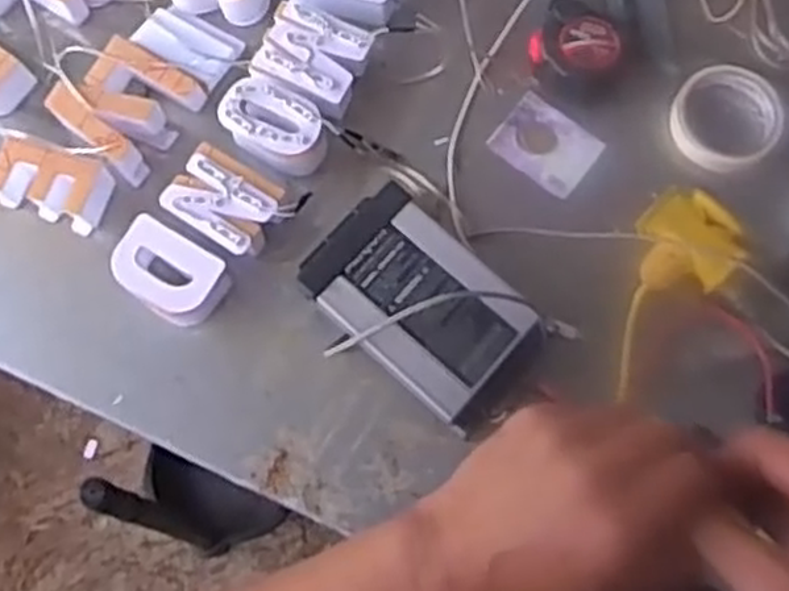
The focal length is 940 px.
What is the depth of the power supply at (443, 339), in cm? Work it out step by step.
Endpoints: (336, 225), (509, 383)
Real span ≈ 18.2 cm
Span in pixels = sqrt((509 - 336)^2 + (383 - 225)^2) = 234 px
Distance from the camera = focal length * real span / span in pixels = 940 * 18.2 / 234 = 73.1 cm
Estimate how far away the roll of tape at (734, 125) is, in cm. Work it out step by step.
Endpoints: (668, 118), (785, 118)
Real span ≈ 9.9 cm
Span in pixels = 785 - 668 = 117 px
Distance from the camera = focal length * real span / span in pixels = 940 * 9.9 / 117 = 79.5 cm
